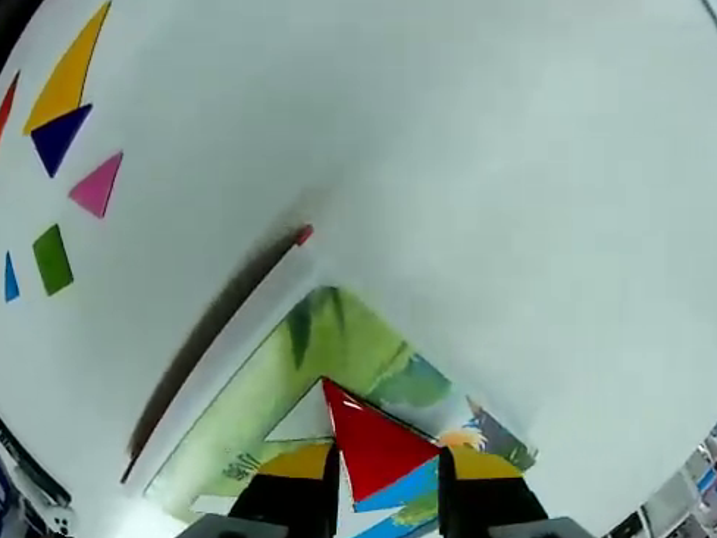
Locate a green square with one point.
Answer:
(52, 260)

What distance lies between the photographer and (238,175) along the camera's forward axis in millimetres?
103

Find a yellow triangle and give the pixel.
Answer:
(71,71)

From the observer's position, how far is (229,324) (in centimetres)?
9.5

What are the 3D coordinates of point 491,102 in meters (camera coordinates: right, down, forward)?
(0.048, -0.065, 0.098)

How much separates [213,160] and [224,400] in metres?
0.089

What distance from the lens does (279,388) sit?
0.343 ft

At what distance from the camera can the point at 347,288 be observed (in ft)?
0.318

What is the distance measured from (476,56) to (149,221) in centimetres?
14.2

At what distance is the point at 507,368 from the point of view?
13.4 cm

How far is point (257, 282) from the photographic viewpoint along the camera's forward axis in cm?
11.5

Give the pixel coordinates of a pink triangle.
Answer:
(97,184)

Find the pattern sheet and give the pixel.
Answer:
(356, 362)

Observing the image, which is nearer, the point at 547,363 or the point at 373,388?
the point at 373,388

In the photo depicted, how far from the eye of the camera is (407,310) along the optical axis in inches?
4.77

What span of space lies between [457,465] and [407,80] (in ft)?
0.429

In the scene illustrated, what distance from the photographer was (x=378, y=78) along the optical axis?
0.312ft

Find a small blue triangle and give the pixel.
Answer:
[11,278]

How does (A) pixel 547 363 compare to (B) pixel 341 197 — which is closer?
(B) pixel 341 197

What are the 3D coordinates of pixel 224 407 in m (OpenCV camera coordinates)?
(-0.054, 0.052, 0.105)

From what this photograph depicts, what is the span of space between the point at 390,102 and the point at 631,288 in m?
0.162

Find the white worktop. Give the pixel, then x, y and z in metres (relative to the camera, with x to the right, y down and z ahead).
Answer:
(500, 171), at (0.053, -0.039, 0.107)
